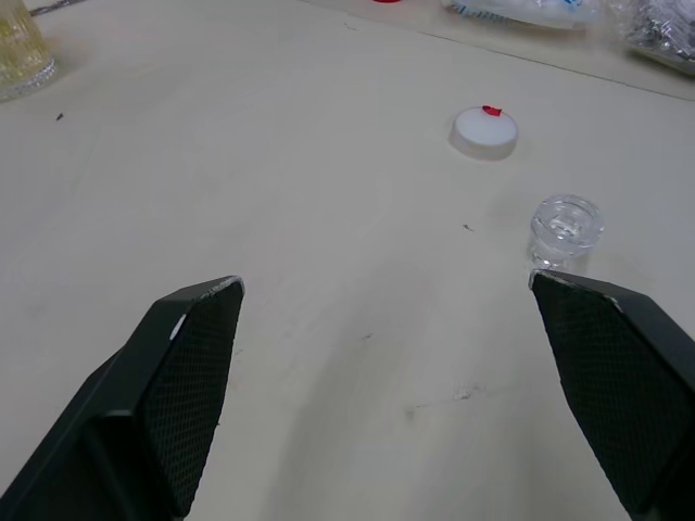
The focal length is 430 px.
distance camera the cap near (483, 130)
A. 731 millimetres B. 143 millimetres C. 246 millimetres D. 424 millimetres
C

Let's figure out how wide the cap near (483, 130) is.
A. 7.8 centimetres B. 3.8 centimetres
B

